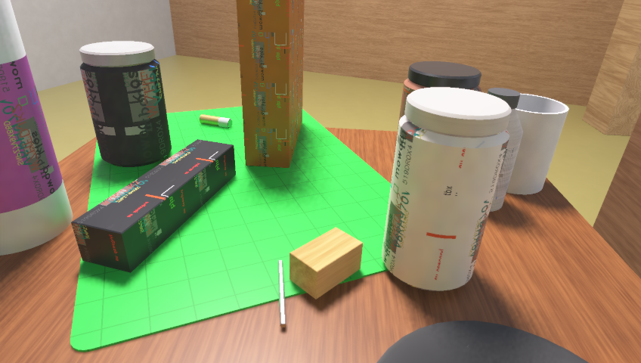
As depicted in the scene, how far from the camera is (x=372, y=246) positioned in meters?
0.38

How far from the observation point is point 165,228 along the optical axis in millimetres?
368

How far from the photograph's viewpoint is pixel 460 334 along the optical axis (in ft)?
0.90

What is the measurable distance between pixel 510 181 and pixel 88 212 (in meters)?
0.43

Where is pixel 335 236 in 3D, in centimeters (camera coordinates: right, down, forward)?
(1.3, 4.5, 34.0)

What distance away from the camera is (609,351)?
28.3 centimetres

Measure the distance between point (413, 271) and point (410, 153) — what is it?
0.10 m

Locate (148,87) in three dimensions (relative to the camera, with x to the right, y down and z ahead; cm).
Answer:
(-19.6, -10.7, 46.8)

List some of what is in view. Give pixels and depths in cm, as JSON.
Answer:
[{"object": "jar", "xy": [443, 184], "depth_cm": 27.7}, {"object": "block", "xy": [325, 262], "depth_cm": 31.1}]

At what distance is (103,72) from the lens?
440mm

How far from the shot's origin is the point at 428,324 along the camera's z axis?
29.9 centimetres

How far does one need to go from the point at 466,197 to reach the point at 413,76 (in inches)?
8.79

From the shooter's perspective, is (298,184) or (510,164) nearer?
(510,164)

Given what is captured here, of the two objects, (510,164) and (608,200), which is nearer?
(510,164)

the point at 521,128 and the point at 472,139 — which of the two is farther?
the point at 521,128

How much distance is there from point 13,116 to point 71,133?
257.2cm

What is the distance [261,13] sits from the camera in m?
0.43

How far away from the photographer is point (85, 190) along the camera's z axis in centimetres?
45.1
